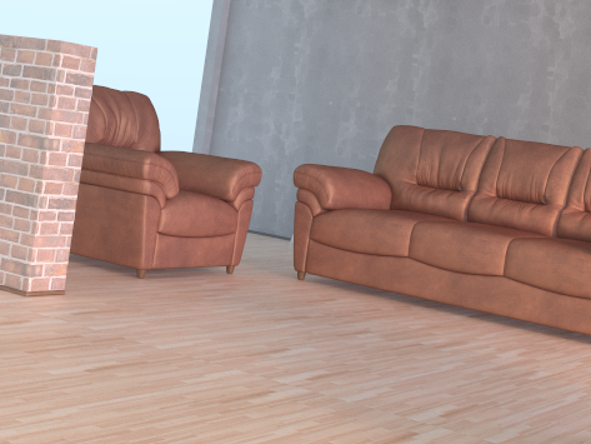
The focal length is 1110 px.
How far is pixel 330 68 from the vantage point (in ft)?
27.1

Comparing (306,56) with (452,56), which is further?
(306,56)

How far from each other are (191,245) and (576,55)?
9.74 ft

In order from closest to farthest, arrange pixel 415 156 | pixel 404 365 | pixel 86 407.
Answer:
pixel 86 407, pixel 404 365, pixel 415 156

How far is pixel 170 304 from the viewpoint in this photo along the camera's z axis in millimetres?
4954

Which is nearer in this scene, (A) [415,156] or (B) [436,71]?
(A) [415,156]

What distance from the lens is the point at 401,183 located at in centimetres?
665

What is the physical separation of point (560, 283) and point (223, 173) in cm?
191

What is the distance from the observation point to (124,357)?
3812 millimetres

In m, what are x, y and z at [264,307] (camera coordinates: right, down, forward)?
(-0.14, 0.39, 5.20)

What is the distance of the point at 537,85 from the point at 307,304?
2744 millimetres

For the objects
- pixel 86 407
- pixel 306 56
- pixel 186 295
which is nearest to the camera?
pixel 86 407

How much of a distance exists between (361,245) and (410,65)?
2.28m

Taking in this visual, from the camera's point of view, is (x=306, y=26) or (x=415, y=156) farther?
(x=306, y=26)

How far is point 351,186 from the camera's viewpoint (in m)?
6.32

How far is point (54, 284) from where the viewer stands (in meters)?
4.82

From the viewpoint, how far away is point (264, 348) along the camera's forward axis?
425 cm

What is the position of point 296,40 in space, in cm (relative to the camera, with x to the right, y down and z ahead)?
(1, -138, 844)

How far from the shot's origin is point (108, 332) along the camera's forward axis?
13.8 feet

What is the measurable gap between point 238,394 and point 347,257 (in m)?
2.65

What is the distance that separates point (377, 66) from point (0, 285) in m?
3.95

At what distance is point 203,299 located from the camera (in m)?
5.20

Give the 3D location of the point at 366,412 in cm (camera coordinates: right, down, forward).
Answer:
(22, 58, 345)
